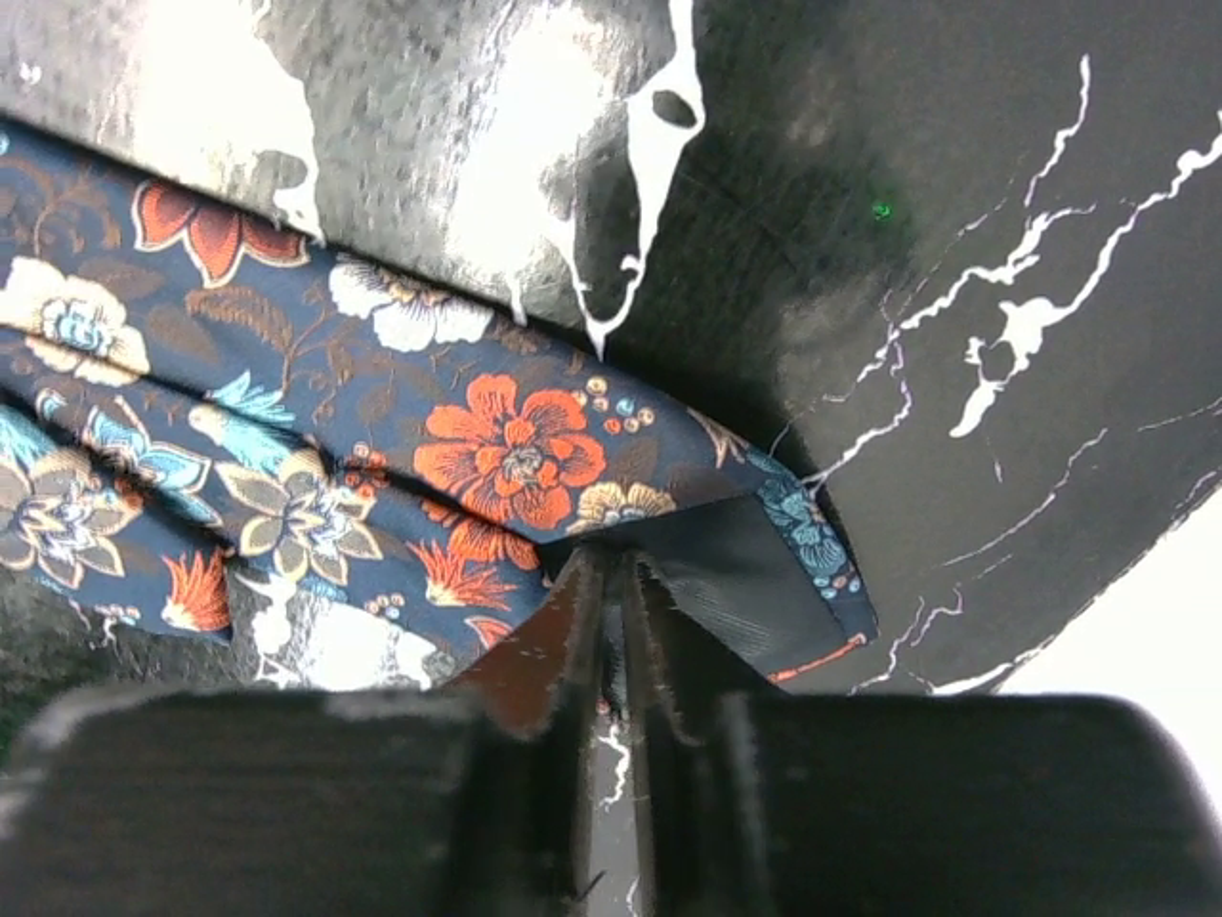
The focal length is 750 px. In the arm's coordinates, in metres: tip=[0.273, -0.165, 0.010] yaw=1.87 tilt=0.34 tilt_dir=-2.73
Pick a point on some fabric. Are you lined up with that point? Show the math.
Fabric: at (235, 396)
Going straight down, the gripper lands at: (610, 554)
Error right in the image ~ -0.066 m
Error up in the image ~ 0.036 m
Image right, in the arm's axes = (cos(yaw), sin(yaw)) = (cos(1.87), sin(1.87)) = (-0.295, 0.956)
Image up, in the arm's axes = (-sin(yaw), cos(yaw)) = (-0.956, -0.295)
Move = error right * image right + error up * image up = -0.066 * (-0.295, 0.956) + 0.036 * (-0.956, -0.295) = (-0.015, -0.074) m
New position = tip + move = (0.273, -0.165) + (-0.015, -0.074) = (0.258, -0.239) m
Length of the move = sqrt((-0.015)**2 + (-0.074)**2) = 0.076 m
Lined up (within 0.02 m)? 0.076 >= 0.02, so no
